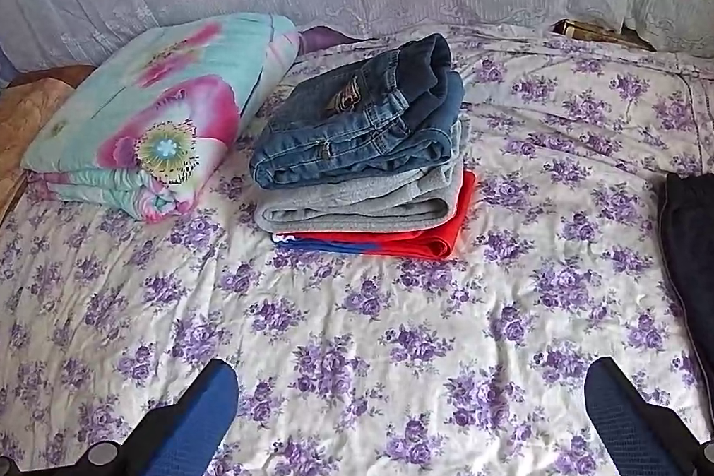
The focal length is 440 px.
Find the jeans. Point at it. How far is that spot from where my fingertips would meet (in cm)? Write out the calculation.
Where the fingertips would meet: pixel (416, 360), depth ≈ 12.9 cm
Jeans: pixel (381, 114), depth ≈ 40.8 cm
Forward = object depth - fingertip depth = 40.8 - 12.9 = 27.9 cm
Right of the fingertips ≈ -3.2 cm
Down from the fingertips ≈ -15.8 cm
Straight-line distance = sqrt(forward^2 + right^2 + down^2) = sqrt(27.9^2 + (-3.2)^2 + (-15.8)^2) = 32.2 cm
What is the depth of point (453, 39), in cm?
64.7
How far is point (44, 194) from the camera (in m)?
0.565
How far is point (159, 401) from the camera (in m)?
0.387
